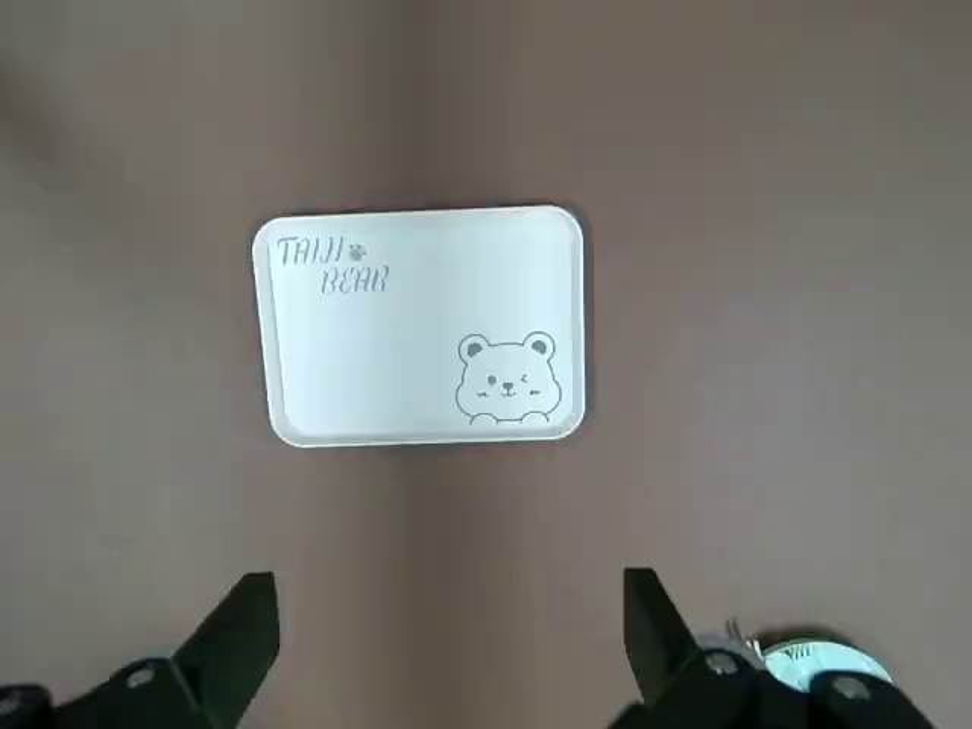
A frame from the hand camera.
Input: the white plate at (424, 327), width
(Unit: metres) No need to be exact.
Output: 0.31 m
